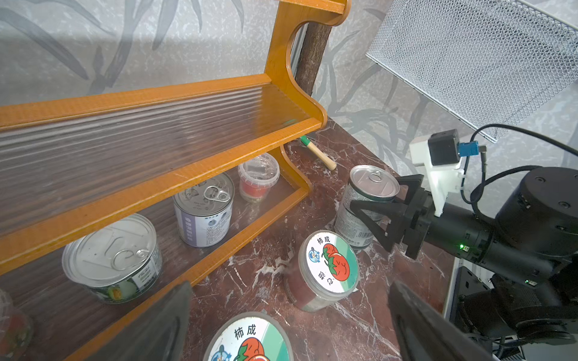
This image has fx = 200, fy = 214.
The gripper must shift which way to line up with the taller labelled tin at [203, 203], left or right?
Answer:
left
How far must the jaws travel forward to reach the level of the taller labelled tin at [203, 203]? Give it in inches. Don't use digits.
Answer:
six inches
